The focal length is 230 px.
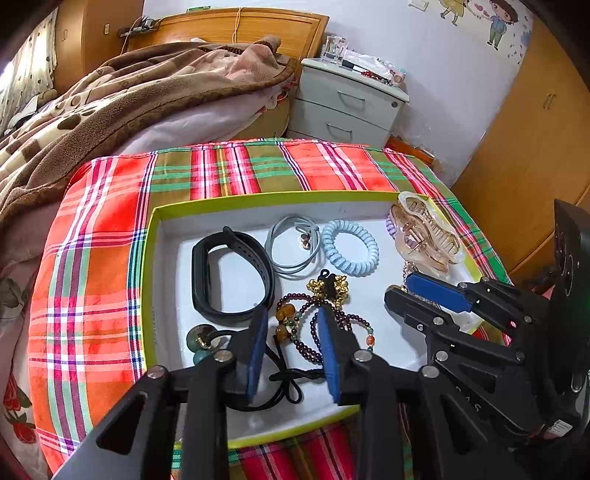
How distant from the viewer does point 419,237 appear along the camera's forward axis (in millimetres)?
181

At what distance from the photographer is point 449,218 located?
269 mm

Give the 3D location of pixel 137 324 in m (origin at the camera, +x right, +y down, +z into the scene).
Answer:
(-0.101, 0.046, 0.118)

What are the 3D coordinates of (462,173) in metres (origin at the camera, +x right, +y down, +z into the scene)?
(1.041, -0.488, 1.031)

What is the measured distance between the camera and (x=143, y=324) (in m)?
0.094

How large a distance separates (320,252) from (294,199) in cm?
4.7

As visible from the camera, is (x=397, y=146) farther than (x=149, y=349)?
Yes

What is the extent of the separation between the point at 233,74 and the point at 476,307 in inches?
31.67

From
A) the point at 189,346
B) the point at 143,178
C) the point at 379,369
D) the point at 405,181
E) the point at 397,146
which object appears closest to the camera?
the point at 379,369

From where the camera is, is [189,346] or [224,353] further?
[189,346]

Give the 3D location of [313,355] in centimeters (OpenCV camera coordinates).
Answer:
(1.3, 6.2, 12.9)

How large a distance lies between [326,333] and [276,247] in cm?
9.1

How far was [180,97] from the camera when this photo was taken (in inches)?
13.46

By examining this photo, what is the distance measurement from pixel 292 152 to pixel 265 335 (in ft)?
0.763

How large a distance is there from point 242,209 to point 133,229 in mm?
97

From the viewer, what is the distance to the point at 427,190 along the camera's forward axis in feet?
0.955

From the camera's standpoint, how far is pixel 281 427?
0.102 m

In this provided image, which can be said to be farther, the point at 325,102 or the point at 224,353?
the point at 325,102

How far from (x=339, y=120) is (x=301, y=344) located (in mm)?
829

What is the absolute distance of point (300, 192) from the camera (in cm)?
17.4

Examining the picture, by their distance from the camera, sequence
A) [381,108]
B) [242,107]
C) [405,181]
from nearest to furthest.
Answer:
[405,181] < [242,107] < [381,108]

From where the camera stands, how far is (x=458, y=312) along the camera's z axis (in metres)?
0.131

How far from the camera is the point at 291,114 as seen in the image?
2.469ft
